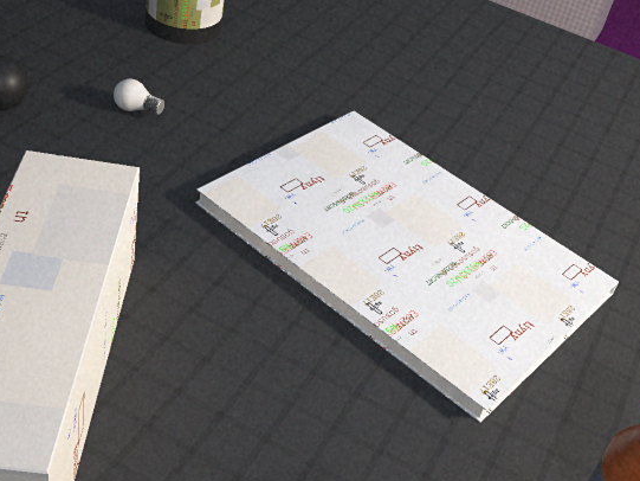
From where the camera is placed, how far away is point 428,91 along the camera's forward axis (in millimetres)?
823

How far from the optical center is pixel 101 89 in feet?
2.439

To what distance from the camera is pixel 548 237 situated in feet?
2.224

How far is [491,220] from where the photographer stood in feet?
2.235

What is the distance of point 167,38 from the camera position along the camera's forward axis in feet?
2.662

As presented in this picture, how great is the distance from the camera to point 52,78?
0.743 meters

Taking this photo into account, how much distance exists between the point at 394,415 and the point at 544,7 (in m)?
1.826

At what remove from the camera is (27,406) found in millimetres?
424

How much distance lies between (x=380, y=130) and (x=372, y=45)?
15.4 cm

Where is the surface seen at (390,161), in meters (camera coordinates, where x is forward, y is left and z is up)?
(0.715, -0.053, 0.059)

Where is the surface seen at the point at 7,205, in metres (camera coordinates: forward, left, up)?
(0.517, 0.167, 0.019)

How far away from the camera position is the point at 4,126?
0.690 m

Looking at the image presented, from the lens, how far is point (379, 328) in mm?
584

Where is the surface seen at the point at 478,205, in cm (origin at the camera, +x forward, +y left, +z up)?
(69.2, -11.6, 2.5)

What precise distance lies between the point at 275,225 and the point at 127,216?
128mm
